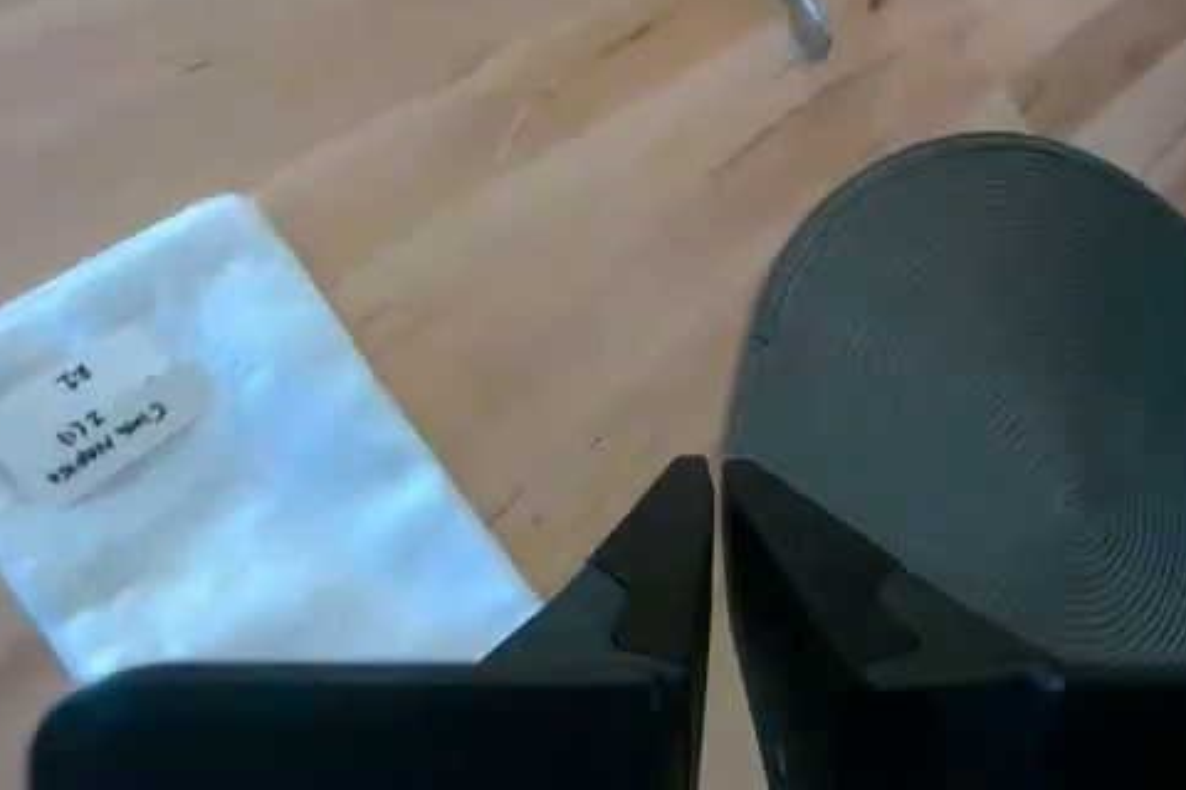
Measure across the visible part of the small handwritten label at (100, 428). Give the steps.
Real span ~ 3.7 cm
Opposite edges: (60, 366), (125, 465)
Span in the image = sqrt((125 - 60)**2 + (465 - 366)**2) = 118 px
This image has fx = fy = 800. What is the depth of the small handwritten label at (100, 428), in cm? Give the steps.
Depth = focal length * real span / span in the image = 800 * 3.7 / 118 = 25.1 cm
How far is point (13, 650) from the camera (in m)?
0.24
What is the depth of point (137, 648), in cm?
24.5
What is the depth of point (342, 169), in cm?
29.4
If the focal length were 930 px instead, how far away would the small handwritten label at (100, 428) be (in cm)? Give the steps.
Depth = focal length * real span / span in the image = 930 * 3.7 / 118 = 29.2 cm
